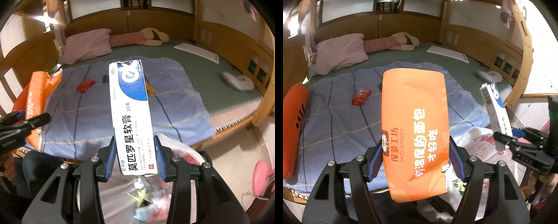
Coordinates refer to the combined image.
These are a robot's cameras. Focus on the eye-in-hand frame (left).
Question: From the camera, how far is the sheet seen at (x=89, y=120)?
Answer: Somewhere near 35.5 centimetres.

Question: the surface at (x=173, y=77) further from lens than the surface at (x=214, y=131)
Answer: yes

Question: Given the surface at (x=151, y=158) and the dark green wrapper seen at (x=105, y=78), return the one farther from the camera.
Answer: The dark green wrapper seen at (x=105, y=78) is the farther one.

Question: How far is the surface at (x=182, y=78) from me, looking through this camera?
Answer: Estimated at 49.3 centimetres.

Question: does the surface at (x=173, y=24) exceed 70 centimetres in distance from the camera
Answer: yes

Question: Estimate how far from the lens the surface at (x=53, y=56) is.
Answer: It's about 75.7 centimetres away.

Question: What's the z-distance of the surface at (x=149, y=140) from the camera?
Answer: Roughly 10.2 centimetres.

